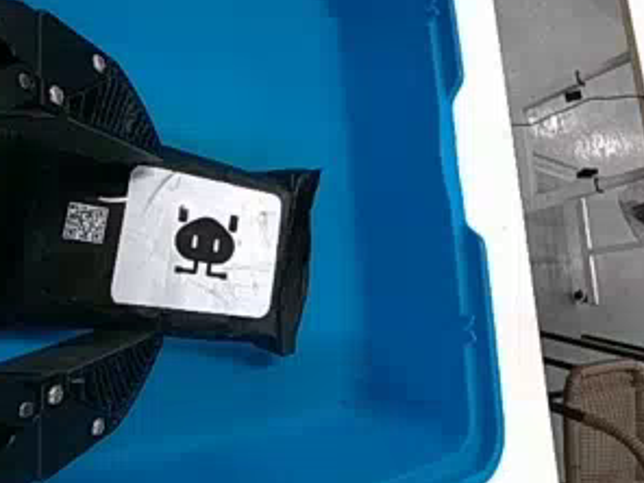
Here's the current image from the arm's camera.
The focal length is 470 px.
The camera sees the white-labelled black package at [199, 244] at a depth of 18.5 centimetres.
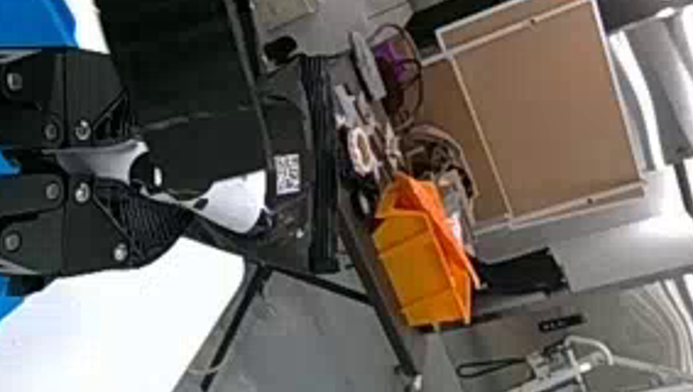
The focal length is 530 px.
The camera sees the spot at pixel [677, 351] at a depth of 437.0 centimetres.
